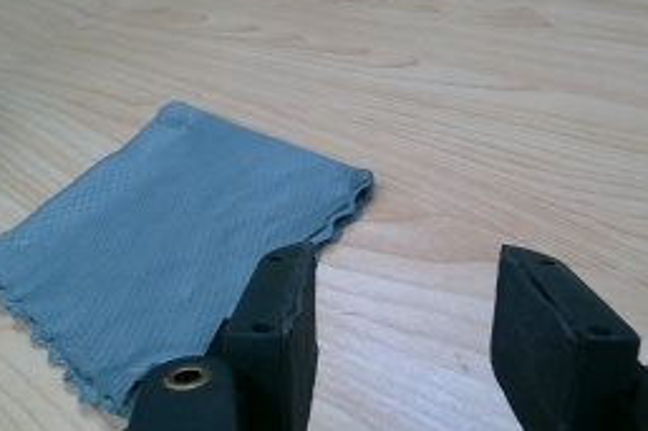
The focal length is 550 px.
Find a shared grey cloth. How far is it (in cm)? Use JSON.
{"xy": [119, 268], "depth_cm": 20.8}
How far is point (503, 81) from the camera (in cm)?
26.4
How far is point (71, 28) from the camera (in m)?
0.389
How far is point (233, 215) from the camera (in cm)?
21.8
